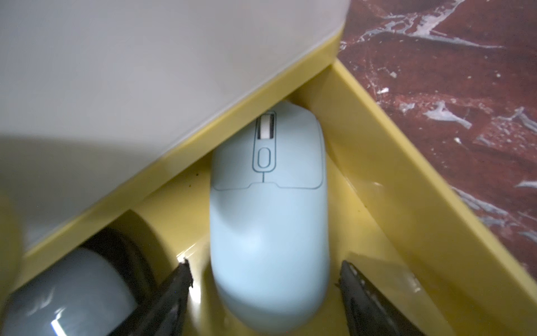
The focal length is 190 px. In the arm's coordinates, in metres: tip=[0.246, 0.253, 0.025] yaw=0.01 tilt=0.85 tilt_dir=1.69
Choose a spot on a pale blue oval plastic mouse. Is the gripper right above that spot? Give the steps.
Pale blue oval plastic mouse: pixel (268, 221)
Spot straight below the gripper: (265, 273)
Gap right in the image ≈ 0.004 m
Gap up in the image ≈ 0.021 m
Image right, in the arm's axes = (cos(yaw), sin(yaw)) = (cos(0.01), sin(0.01)) = (1.000, 0.010)
Image up, in the arm's axes = (-sin(yaw), cos(yaw)) = (-0.010, 1.000)
Move = gap right × image right + gap up × image up = 0.004 × (1.000, 0.010) + 0.021 × (-0.010, 1.000) = (0.004, 0.021) m
New position = tip + move = (0.246, 0.253) + (0.004, 0.021) = (0.250, 0.274) m
Distance to move = √(0.004² + 0.021²) = 0.021 m
Lined up (within 0.02 m)? 0.021 ≥ 0.02, so no
